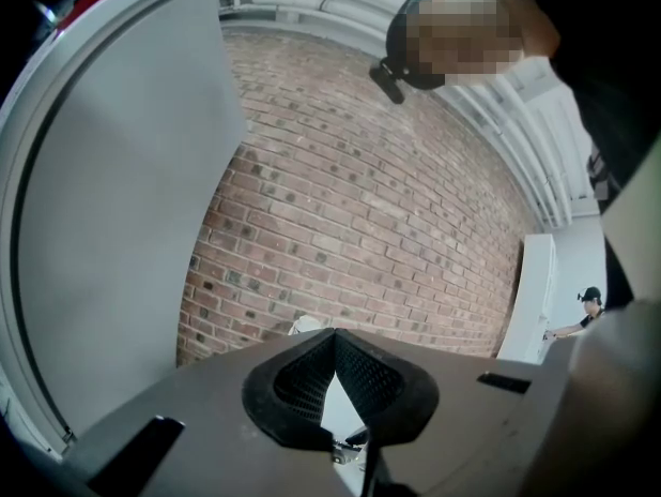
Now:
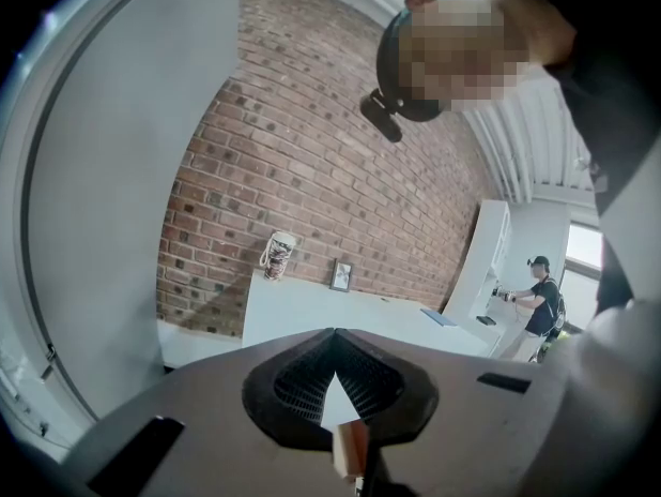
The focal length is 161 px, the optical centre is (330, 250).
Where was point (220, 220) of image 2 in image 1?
[240, 299]
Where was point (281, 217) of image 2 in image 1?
[306, 297]
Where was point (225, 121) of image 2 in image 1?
[241, 193]
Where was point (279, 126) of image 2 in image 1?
[299, 196]
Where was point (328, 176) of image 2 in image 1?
[357, 246]
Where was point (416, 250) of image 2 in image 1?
[461, 311]
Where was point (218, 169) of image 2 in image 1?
[237, 246]
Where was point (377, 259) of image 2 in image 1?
[416, 331]
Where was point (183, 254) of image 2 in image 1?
[203, 329]
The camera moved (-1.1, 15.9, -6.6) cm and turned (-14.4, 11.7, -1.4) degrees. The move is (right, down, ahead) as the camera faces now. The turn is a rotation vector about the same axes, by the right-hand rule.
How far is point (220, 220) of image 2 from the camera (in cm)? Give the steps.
In image 1: (240, 299)
Lens distortion: too large to triangulate
Estimated depth ≈ 54.3 cm
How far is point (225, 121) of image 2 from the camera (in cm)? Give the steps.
In image 1: (241, 193)
Lens distortion: too large to triangulate
Estimated depth ≈ 44.7 cm
